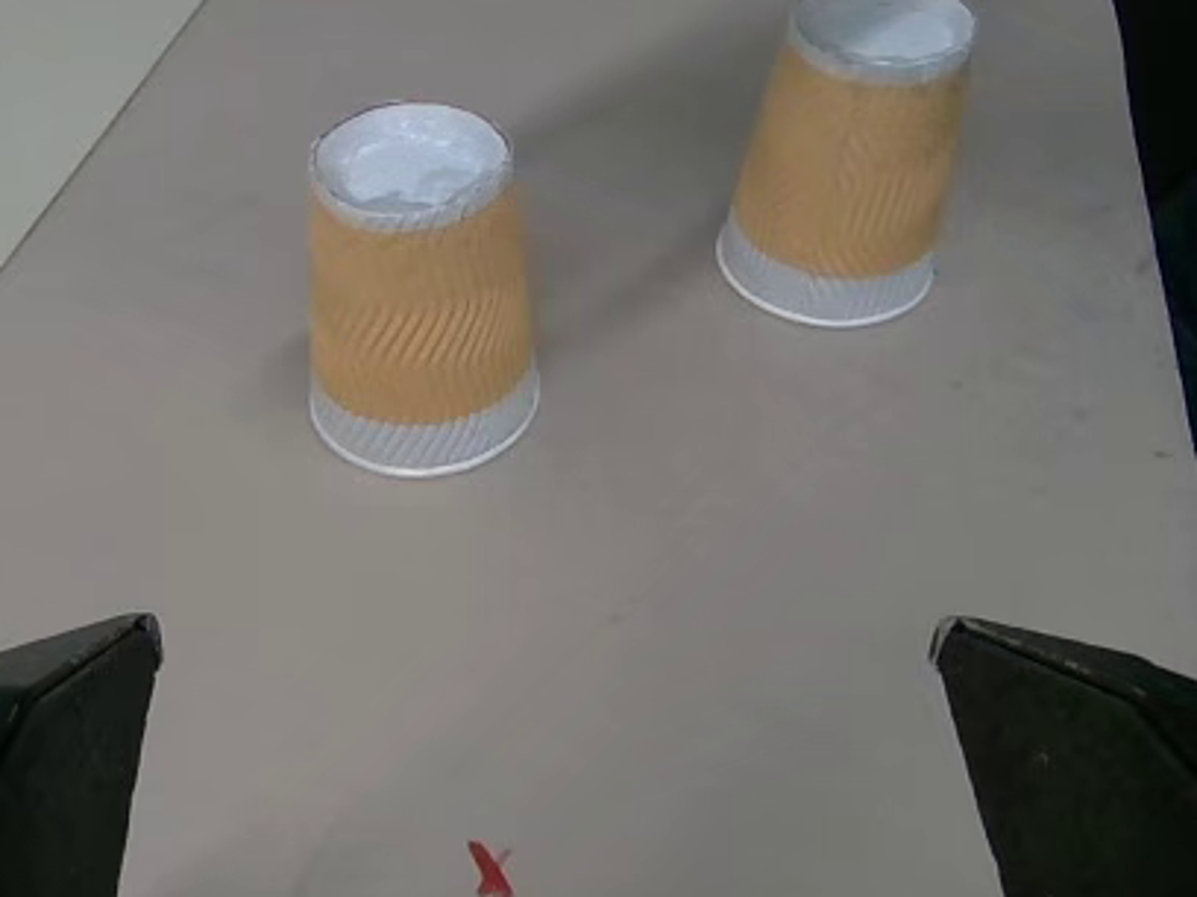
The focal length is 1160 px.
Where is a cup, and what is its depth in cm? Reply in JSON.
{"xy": [834, 227], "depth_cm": 34.8}
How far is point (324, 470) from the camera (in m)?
0.343
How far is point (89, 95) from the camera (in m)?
0.475
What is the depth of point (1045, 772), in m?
0.085
